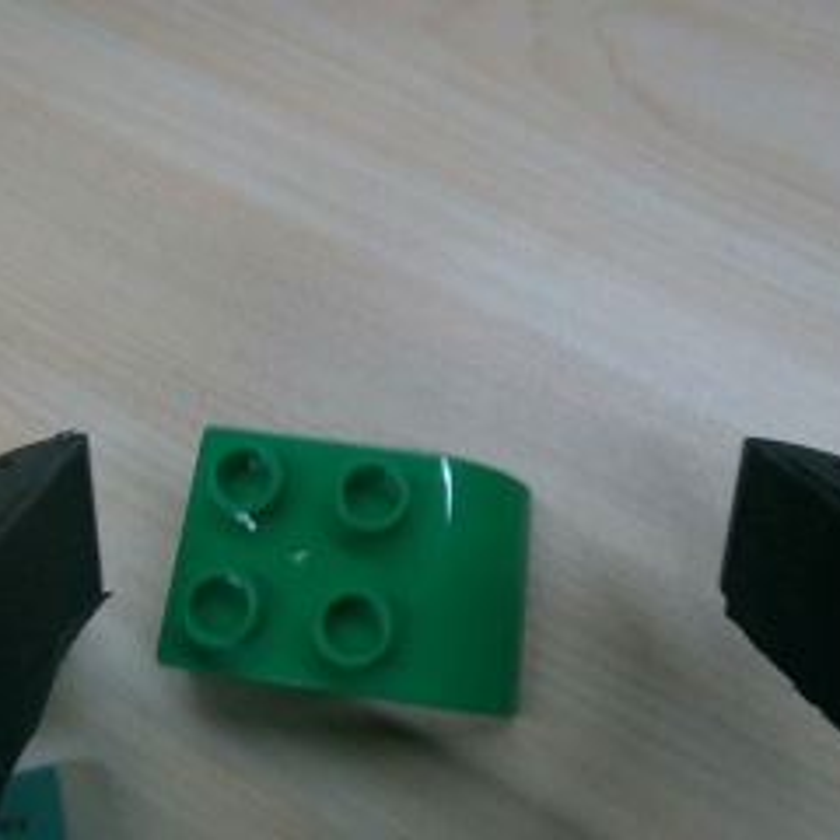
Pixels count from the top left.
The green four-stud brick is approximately 31 millimetres in width.
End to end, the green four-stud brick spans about 47 millimetres.
